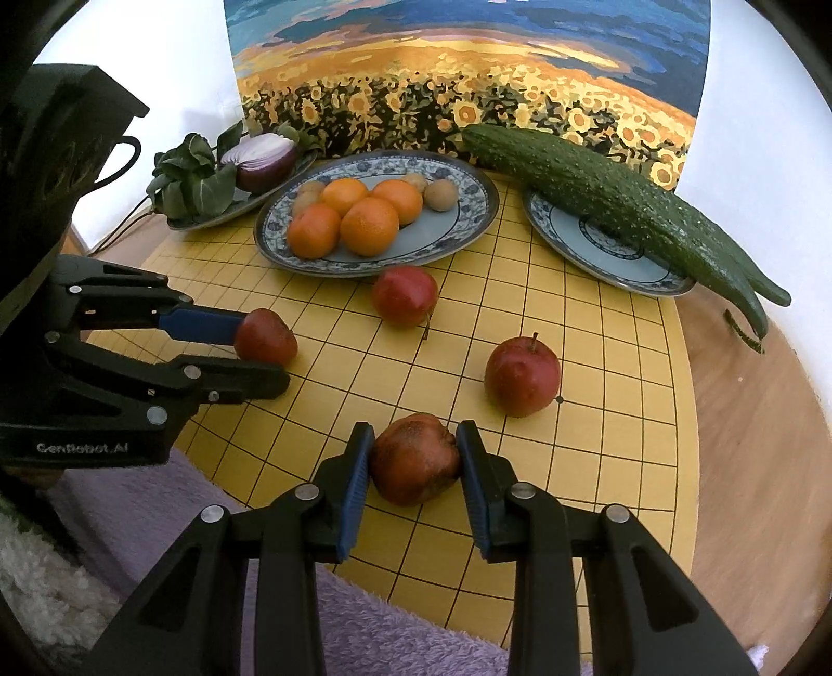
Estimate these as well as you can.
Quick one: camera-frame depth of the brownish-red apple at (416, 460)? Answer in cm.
9.4 centimeters
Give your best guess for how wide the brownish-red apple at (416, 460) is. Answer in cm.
3.1 centimeters
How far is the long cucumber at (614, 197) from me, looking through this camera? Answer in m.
0.159 meters
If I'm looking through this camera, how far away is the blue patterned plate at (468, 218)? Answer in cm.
20.0 centimeters
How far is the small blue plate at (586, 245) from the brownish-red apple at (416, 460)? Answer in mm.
185 millimeters
